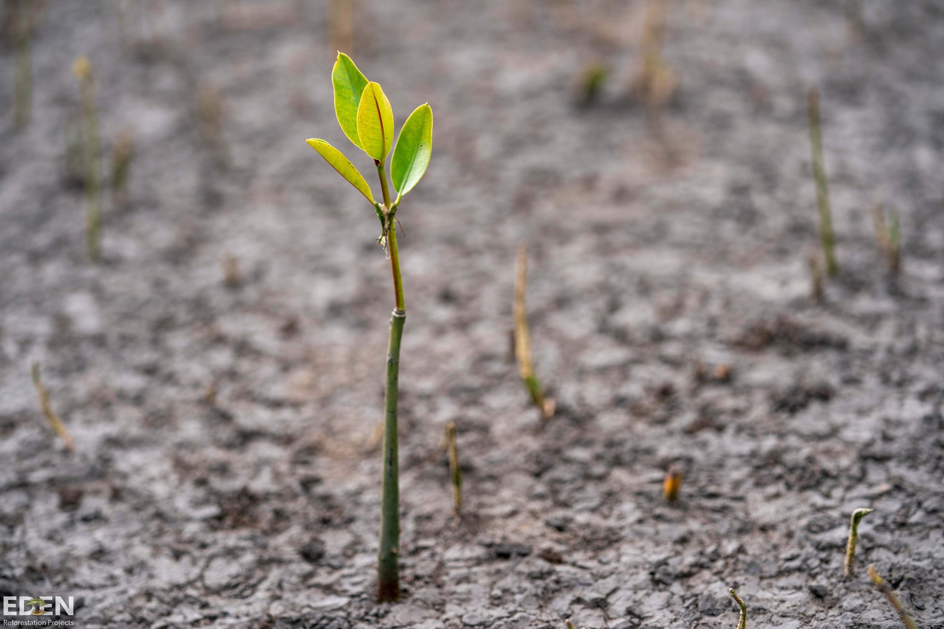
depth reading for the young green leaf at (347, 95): 49.9 centimeters
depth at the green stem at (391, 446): 54.8 centimeters
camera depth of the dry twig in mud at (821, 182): 82.7 centimeters
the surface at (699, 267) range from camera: 92.7 centimeters
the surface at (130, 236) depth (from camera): 102.1 centimeters
